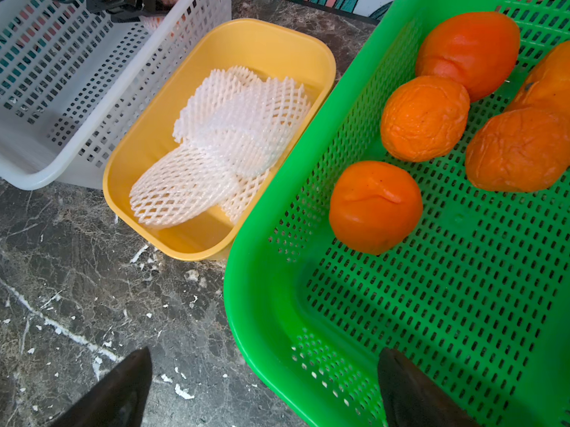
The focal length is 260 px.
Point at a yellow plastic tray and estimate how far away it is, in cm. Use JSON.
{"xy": [277, 51], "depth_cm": 28.5}
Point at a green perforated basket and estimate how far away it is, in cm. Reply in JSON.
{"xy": [497, 297], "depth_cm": 21.6}
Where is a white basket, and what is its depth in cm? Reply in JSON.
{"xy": [49, 81], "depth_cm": 37.8}
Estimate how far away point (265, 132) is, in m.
0.212
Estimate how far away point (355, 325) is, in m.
0.227
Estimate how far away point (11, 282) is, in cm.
32.1
